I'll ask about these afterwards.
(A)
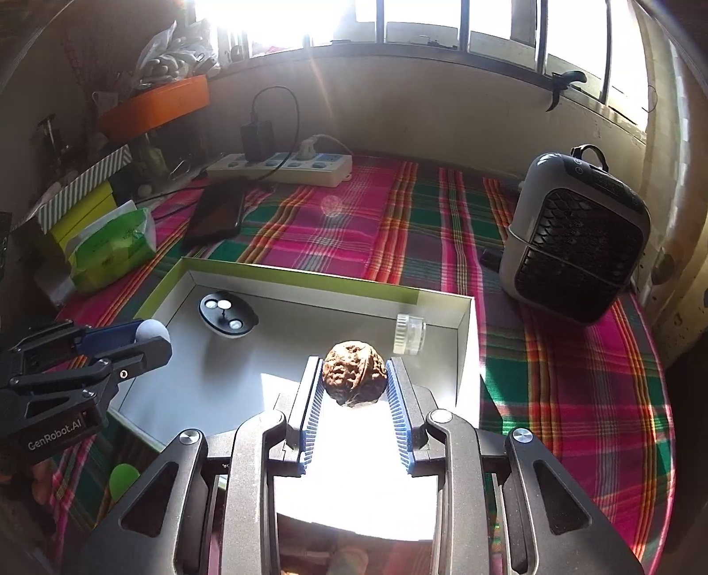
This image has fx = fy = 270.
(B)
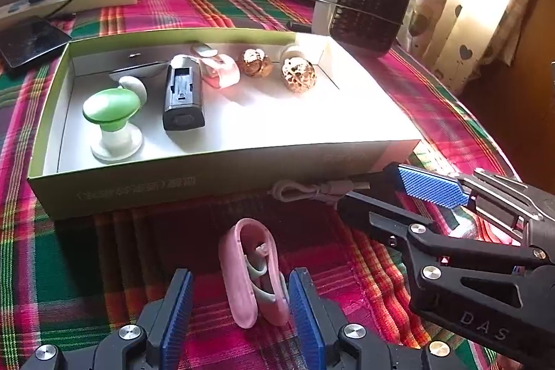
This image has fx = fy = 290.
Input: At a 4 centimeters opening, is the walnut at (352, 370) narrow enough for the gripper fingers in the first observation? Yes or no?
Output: Yes.
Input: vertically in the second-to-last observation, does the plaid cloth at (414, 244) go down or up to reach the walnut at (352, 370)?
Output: Down.
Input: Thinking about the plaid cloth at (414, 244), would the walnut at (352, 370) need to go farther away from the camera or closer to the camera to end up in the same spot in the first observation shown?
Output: Farther.
